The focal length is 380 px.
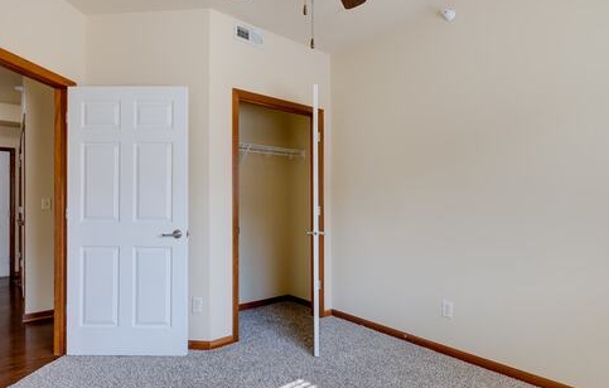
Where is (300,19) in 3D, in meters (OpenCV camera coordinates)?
(-0.03, -1.41, 3.05)

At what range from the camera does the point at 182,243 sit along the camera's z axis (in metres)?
2.78

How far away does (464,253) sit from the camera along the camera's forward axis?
273 cm

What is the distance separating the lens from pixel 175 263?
2.79m

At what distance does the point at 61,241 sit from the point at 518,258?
10.6 feet

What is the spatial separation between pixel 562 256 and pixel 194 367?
246cm

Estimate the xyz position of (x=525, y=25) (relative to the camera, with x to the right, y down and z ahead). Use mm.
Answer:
(1407, -1073, 2417)

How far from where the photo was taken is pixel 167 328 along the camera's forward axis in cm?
277

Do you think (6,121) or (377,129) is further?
(6,121)

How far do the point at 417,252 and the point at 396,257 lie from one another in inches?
8.7

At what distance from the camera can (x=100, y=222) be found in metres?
2.78

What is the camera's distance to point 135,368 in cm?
254

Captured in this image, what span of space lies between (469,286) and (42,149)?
13.2ft

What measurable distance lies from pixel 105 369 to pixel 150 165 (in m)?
1.43

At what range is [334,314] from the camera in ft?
12.3

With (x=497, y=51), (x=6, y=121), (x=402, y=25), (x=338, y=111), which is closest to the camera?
(x=497, y=51)

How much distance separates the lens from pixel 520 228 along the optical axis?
8.03 ft

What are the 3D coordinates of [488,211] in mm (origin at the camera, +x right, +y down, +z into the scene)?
(1267, 118, 2602)

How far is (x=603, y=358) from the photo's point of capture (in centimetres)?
211

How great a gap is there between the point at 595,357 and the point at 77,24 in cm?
411

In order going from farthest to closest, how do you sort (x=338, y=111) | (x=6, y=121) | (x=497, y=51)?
(x=6, y=121), (x=338, y=111), (x=497, y=51)

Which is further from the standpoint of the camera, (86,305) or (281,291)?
(281,291)

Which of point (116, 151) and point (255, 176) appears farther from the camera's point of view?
point (255, 176)
